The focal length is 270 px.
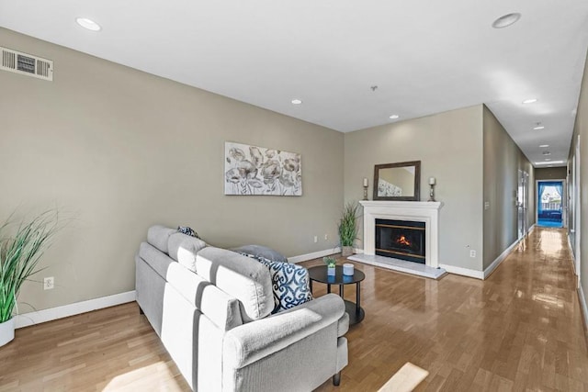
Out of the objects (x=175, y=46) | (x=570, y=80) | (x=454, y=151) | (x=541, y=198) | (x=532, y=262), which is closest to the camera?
(x=175, y=46)

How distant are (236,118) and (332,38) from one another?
196 cm

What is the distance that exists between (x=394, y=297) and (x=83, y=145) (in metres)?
3.81

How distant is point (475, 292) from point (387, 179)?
233 cm

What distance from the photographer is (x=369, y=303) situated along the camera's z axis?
309cm

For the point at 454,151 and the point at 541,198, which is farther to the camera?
the point at 541,198

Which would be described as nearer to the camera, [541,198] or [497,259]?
[497,259]

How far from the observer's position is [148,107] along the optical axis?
10.3 feet

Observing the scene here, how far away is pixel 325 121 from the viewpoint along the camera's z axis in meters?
5.03

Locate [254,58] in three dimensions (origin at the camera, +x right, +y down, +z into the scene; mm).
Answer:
(-403, -1424, 2787)

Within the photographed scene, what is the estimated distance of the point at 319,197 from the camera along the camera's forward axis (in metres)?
5.25

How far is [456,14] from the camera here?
2096mm

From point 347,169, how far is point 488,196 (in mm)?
2502

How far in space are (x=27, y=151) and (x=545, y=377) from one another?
450 centimetres

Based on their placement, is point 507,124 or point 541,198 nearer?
point 507,124

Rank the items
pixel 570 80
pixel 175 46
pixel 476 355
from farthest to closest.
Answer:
1. pixel 570 80
2. pixel 175 46
3. pixel 476 355

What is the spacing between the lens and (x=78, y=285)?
271 centimetres

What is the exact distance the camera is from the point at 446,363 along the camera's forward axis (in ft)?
6.56

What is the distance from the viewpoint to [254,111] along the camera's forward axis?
165 inches

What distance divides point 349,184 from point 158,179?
376 centimetres

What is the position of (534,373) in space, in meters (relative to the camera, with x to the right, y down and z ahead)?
(1.69, 1.25, 1.89)

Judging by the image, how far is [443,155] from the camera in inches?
173

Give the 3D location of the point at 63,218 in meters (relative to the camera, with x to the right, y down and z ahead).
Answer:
(-2.24, 0.21, 2.62)
